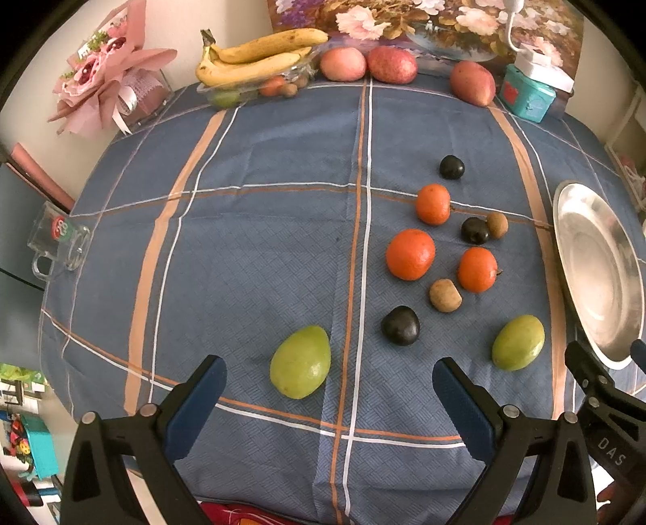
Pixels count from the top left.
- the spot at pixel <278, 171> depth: 9 inches
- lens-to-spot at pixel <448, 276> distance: 7 inches
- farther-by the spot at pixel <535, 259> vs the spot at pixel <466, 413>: 4 inches
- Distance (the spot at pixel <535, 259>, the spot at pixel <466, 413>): 8 inches
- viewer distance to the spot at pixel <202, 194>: 9 inches
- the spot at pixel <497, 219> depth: 7 inches
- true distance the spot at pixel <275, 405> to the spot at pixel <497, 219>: 9 inches
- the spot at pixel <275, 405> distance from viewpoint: 7 inches
